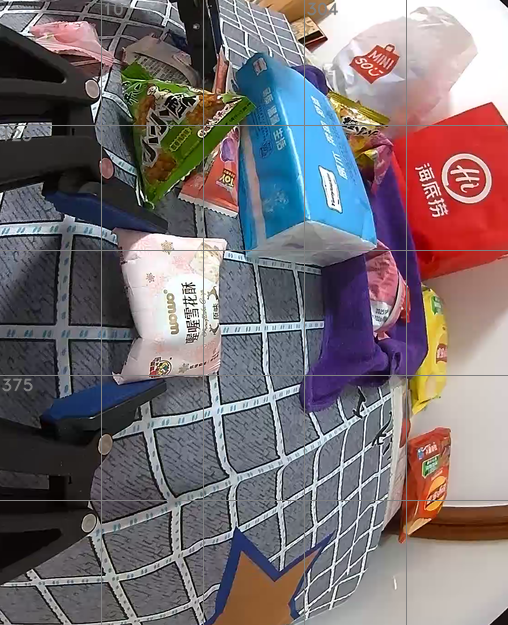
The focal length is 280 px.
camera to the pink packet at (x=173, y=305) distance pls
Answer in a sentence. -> The pink packet at (x=173, y=305) has a depth from the camera of 10.2cm.
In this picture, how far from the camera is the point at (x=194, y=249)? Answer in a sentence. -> From the viewpoint of this photo, the point at (x=194, y=249) is 11.2cm away.
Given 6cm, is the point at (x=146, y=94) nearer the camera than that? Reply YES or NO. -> NO
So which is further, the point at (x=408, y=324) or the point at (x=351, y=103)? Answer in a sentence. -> Comparing the point at (x=408, y=324) with the point at (x=351, y=103), the object at greater depth is the point at (x=408, y=324).
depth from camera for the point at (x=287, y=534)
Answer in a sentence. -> The z-distance from the camera to the point at (x=287, y=534) is 15.6cm.
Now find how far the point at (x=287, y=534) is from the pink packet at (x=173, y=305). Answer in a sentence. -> Between the pink packet at (x=173, y=305) and the point at (x=287, y=534), the distance is 17.8cm.
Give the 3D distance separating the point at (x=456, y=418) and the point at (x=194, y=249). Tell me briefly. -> Straight-line distance, the point at (x=456, y=418) to the point at (x=194, y=249): 53.0cm.
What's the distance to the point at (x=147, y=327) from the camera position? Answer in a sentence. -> The estimated depth of the point at (x=147, y=327) from the camera is 9.5cm.
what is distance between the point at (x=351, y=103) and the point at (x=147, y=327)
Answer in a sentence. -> As the crow flies, the point at (x=351, y=103) to the point at (x=147, y=327) is 28.9cm.
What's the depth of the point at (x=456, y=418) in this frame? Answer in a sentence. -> Looking through the camera, the point at (x=456, y=418) is about 39.2cm away.
